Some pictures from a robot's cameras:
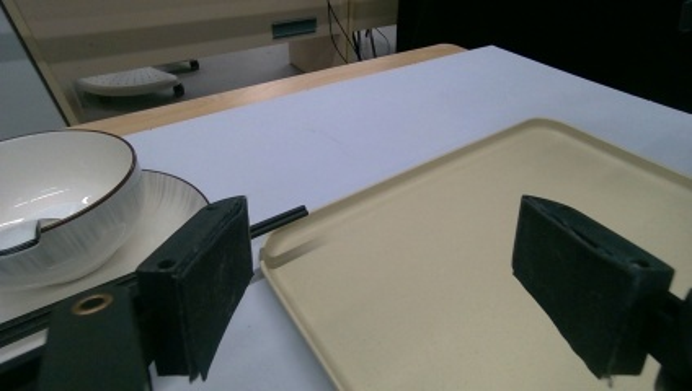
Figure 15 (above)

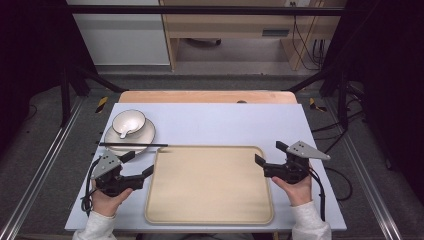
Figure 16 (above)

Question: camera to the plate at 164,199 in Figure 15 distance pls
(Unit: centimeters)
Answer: 27.2 centimeters

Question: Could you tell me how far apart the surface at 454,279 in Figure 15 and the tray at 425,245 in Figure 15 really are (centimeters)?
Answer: 3.5 centimeters

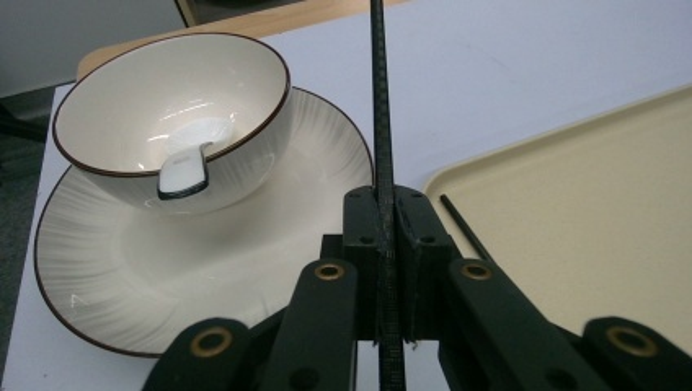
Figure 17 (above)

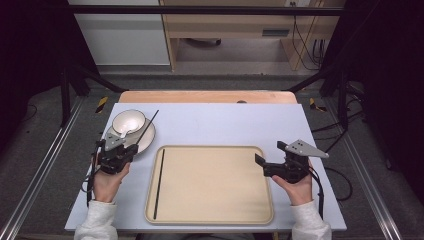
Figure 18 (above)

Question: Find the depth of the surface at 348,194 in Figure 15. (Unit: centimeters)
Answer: 29.4 centimeters

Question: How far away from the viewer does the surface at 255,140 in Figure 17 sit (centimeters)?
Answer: 16.1 centimeters

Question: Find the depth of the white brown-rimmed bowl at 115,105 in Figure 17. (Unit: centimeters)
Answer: 19.9 centimeters

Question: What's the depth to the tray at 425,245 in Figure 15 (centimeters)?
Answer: 27.0 centimeters

